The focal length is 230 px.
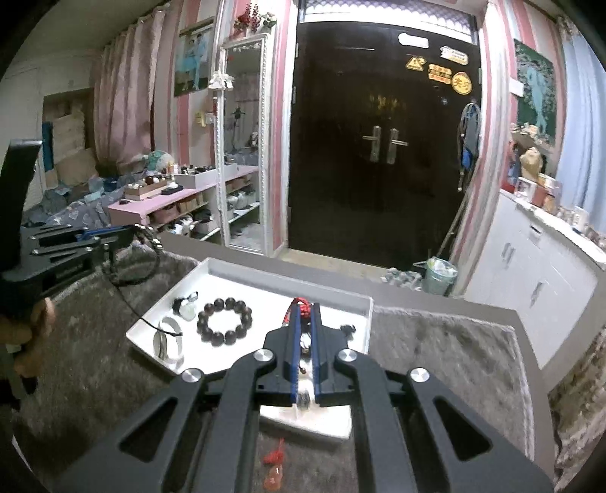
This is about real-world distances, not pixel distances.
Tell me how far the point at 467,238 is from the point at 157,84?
296.6 centimetres

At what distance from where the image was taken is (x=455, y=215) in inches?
60.15

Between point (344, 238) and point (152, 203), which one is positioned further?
point (344, 238)

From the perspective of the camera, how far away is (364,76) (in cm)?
130.7

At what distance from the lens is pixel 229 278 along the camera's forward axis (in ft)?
1.486

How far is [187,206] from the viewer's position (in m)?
1.530

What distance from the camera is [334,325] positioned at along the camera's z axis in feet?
1.202

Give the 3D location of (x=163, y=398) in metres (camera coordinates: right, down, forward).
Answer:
(-0.044, 0.047, 0.053)

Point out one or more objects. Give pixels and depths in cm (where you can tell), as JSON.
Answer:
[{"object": "dark bead bracelet", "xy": [224, 321]}, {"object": "red cord necklace", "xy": [300, 303]}, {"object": "table", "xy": [435, 349], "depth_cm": 31.5}, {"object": "clear bangle", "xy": [168, 341]}]

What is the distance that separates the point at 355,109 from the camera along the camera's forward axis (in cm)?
144.7

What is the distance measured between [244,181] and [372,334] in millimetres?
2126

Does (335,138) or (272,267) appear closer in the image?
(272,267)

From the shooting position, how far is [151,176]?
1318 mm

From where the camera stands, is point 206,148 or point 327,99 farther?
point 206,148

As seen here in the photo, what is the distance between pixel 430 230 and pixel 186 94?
227.6 cm

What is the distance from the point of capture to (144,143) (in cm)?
178.2

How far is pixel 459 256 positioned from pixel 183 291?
1856 millimetres

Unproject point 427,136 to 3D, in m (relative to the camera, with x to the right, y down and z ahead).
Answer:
(0.887, -0.809, 1.360)
